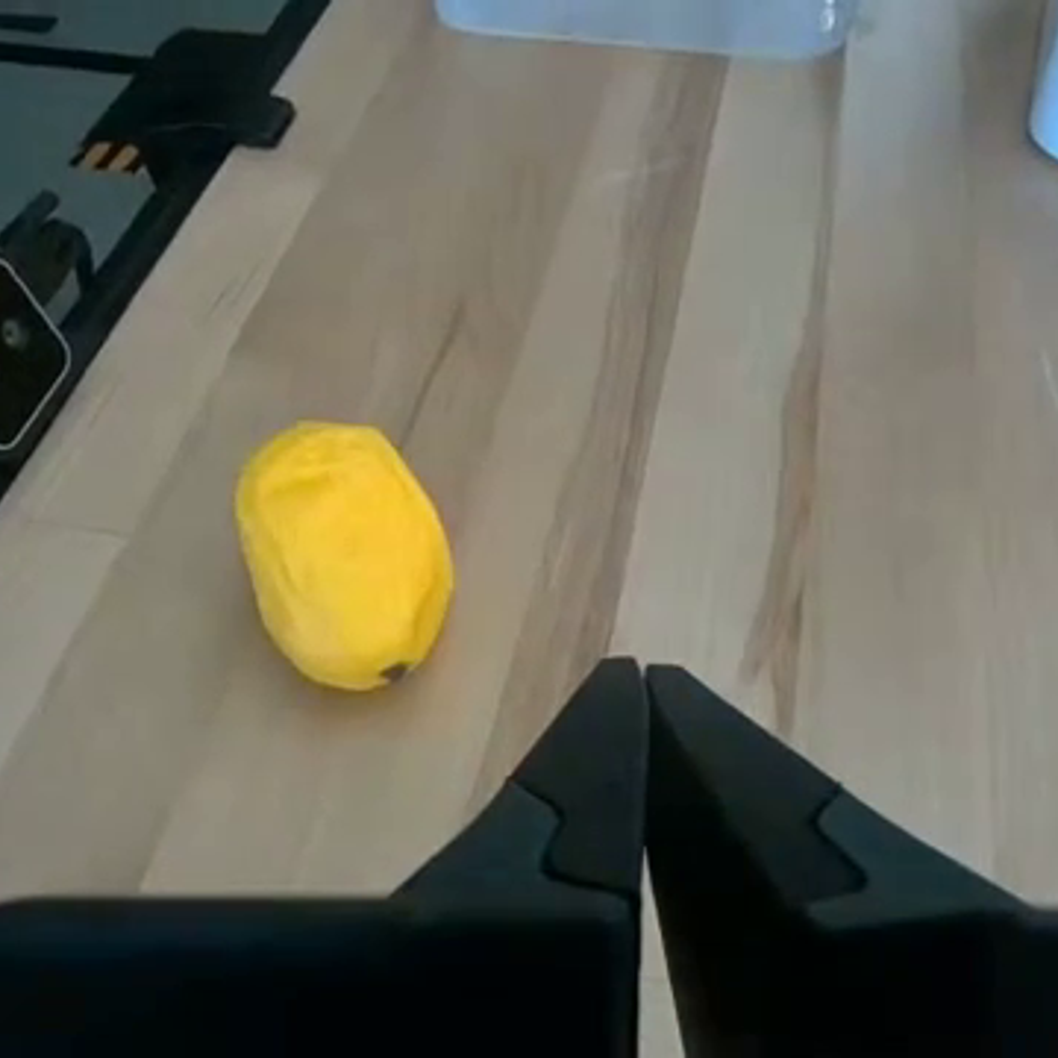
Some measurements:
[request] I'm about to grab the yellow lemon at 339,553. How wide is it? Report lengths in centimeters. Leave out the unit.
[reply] 4.6
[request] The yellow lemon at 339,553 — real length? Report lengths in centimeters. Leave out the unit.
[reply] 6.5
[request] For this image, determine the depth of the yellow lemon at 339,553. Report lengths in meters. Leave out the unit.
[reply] 0.213
